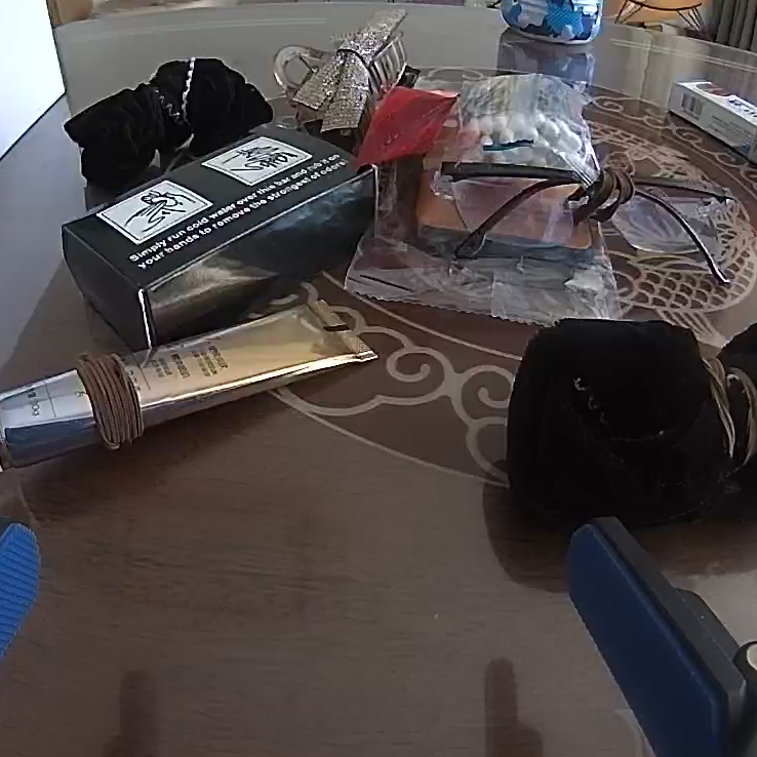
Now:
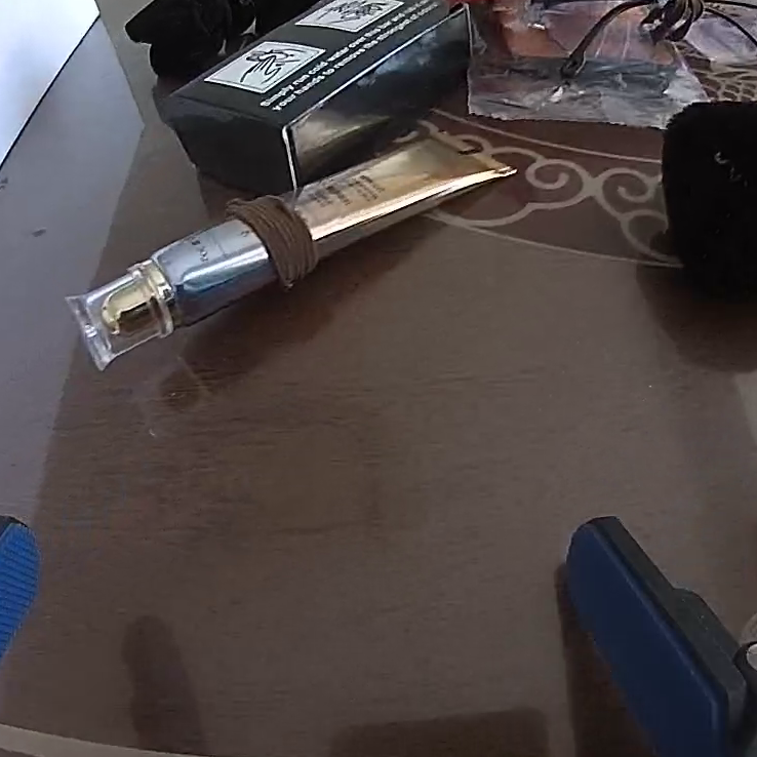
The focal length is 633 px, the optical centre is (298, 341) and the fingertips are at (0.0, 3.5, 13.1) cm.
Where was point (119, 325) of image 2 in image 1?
out of view
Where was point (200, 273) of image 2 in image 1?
[29, 425]
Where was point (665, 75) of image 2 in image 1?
[573, 263]
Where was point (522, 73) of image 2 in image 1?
[417, 247]
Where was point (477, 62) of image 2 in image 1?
[376, 227]
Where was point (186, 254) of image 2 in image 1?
[20, 405]
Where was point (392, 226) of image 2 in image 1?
[230, 402]
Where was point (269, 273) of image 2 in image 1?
[94, 435]
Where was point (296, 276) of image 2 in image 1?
[123, 440]
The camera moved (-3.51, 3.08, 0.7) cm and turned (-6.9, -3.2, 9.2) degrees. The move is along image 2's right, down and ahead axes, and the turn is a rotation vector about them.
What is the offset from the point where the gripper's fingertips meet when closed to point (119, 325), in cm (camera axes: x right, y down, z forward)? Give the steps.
Same point in image 1: out of view, so can't triangulate
Estimated depth ≈ 15.2 cm
Right of the camera = (x - centre x) * depth / focal length = (119 - 298) * 15.2 / 633 = -4.3 cm
Down from the camera = (y - centre y) * depth / focal length = (325 - 341) * 15.2 / 633 = -0.4 cm
From the fingertips = (right, down, depth) - fingertips = (-4.3, -0.4, 15.2) - (0.0, 3.5, 13.1) = (-4.3, -3.9, 2.1) cm
Between the fingers? no
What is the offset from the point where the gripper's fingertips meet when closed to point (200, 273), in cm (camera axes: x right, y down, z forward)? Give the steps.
Same point in image 1: (29, 425)
Lens distortion: too large to triangulate
Estimated depth ≈ 15.6 cm
Right of the camera = (x - centre x) * depth / focal length = (200 - 298) * 15.6 / 633 = -2.4 cm
Down from the camera = (y - centre y) * depth / focal length = (273 - 341) * 15.6 / 633 = -1.7 cm
From the fingertips = (right, down, depth) - fingertips = (-2.4, -1.7, 15.6) - (0.0, 3.5, 13.1) = (-2.4, -5.2, 2.5) cm
Between the fingers? no
